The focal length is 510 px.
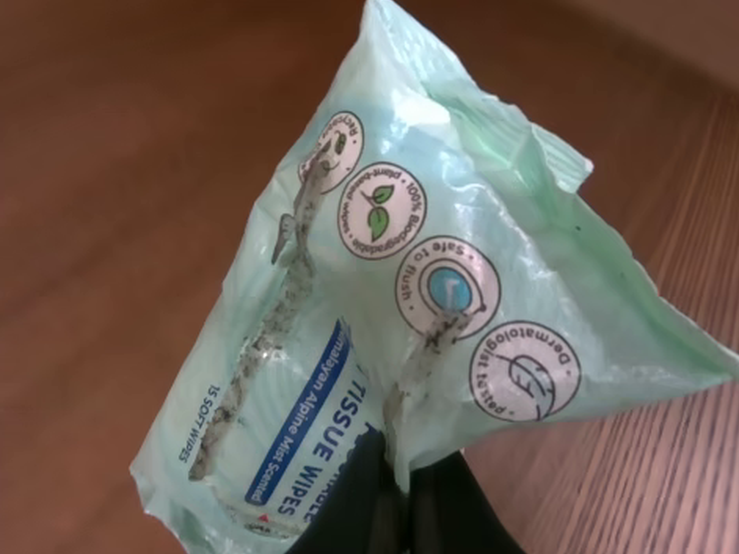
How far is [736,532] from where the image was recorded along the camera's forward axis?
0.840 feet

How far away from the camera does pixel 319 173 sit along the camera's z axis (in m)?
0.09

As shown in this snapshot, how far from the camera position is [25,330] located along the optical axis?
0.859ft

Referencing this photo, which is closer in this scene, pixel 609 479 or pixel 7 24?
pixel 609 479

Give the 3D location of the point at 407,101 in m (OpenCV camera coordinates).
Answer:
(0.006, -0.029, 0.085)

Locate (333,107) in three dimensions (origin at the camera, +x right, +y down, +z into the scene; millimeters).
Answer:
(-6, -31, 94)

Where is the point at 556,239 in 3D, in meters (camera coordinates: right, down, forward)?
(0.029, -0.006, 0.078)

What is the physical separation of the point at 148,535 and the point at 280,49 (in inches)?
14.84

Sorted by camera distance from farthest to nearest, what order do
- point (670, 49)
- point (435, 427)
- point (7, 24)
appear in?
point (670, 49) > point (7, 24) > point (435, 427)

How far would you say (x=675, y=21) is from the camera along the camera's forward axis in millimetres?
542

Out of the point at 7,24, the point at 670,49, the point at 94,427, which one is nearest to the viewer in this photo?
the point at 94,427

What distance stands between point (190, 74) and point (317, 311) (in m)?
0.37

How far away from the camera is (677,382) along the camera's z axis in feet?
0.24

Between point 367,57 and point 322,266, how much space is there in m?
0.04

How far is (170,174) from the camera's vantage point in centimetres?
33.7

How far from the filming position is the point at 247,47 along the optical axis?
1.425 ft

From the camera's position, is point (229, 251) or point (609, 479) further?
point (229, 251)

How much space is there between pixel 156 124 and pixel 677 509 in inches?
15.75

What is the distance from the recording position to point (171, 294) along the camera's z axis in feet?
0.94

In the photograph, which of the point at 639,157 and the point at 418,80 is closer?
the point at 418,80

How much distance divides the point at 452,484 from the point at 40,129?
37.1 centimetres

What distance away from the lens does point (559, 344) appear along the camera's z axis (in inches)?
2.96

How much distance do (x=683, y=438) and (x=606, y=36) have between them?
1.608 feet
